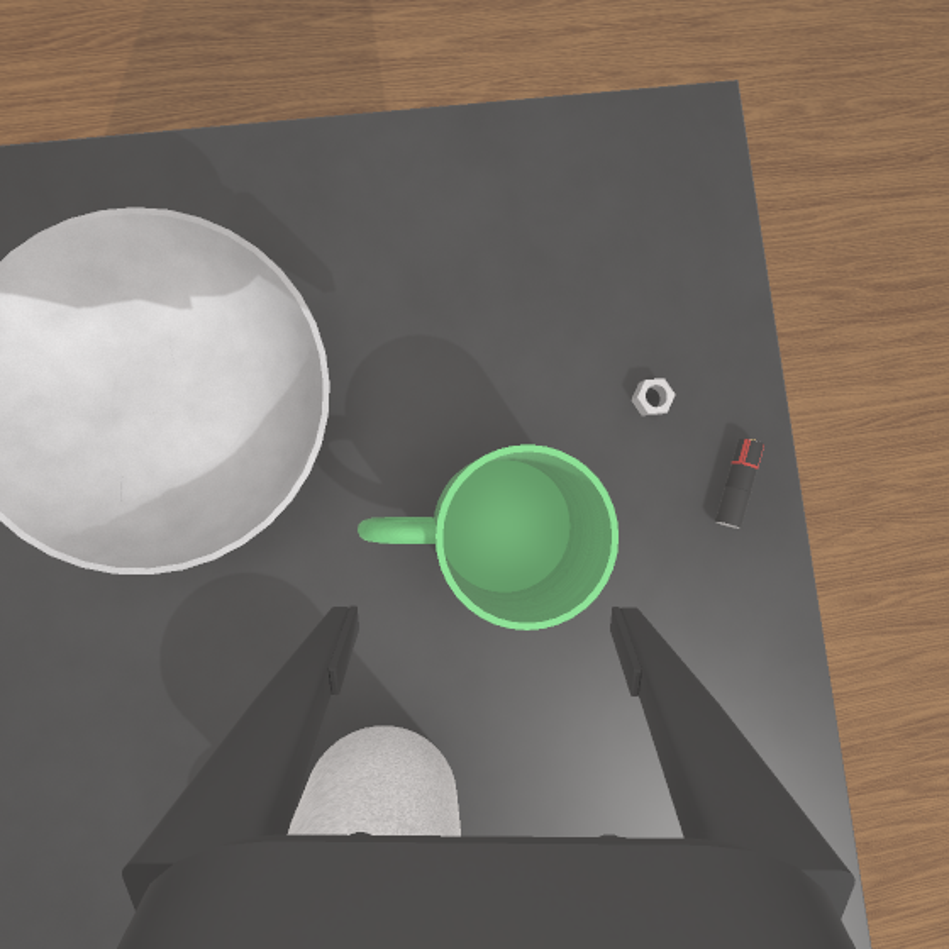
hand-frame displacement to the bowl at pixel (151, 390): 178mm to the left, 20mm up, 167mm forward.
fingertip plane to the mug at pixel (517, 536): 152mm.
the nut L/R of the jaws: Right.
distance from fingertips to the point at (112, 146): 333mm.
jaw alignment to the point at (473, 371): 6mm to the left, 25mm up.
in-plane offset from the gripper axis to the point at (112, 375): 197mm to the left, 27mm up.
